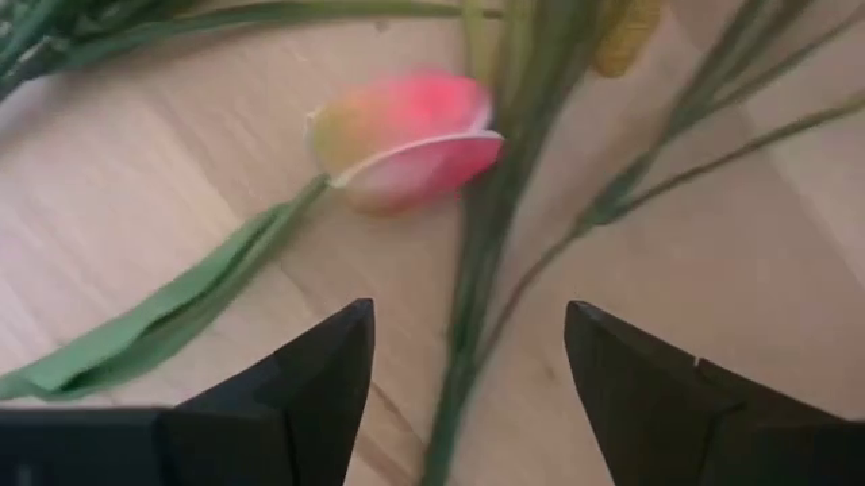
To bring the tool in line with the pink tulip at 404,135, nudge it left.
